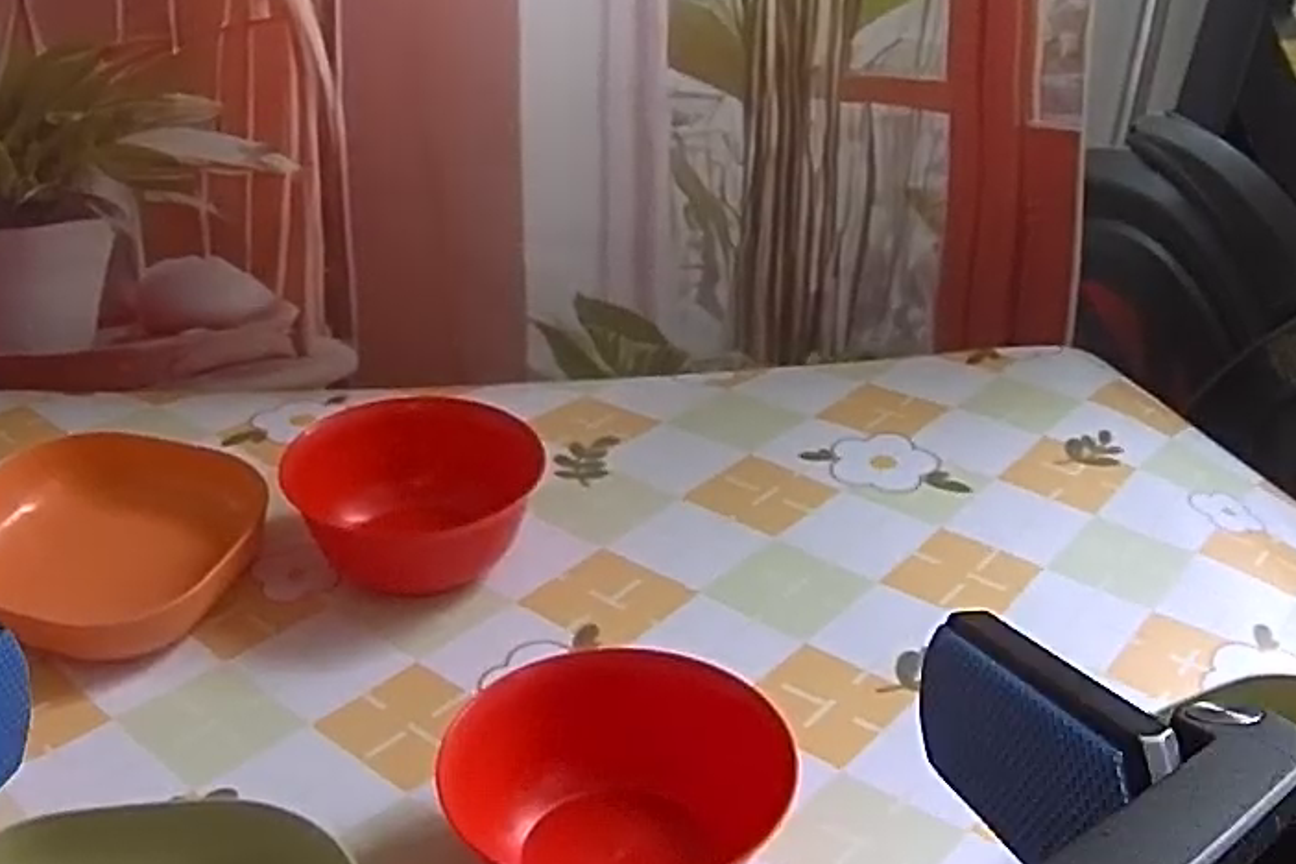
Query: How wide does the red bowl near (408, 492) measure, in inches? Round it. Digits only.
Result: 4
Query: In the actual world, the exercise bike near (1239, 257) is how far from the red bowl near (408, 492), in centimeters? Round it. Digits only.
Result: 62
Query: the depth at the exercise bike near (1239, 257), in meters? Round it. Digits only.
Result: 0.86
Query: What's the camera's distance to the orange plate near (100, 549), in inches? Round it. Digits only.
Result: 25
